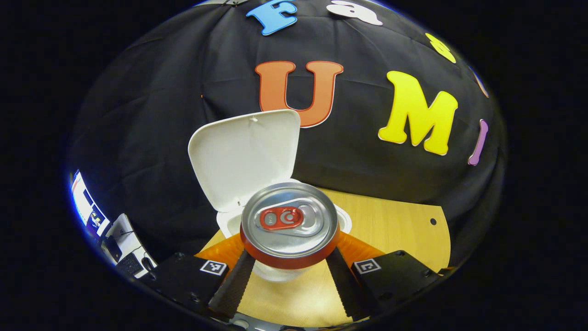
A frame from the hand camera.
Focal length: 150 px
Operator: Estimate how far from the lens the pop can at (x=289, y=224) is. Round it. Spell it out.
Robot: Nine centimetres.
Operator: Determine whether the surface at (x=251, y=85) is positioned farther from the camera than the surface at (x=336, y=80). (Y/N)
Robot: Y.
Operator: i need the depth for the wooden table at (x=395, y=225)
Round it. Spell it out.
Robot: Forty-eight centimetres.
Operator: which is deeper the surface at (x=215, y=113) or the surface at (x=196, y=257)
Robot: The surface at (x=215, y=113).
Operator: Tell me the distance between the camera and the surface at (x=212, y=255). Round it. Spell it out.
Robot: Eight centimetres.
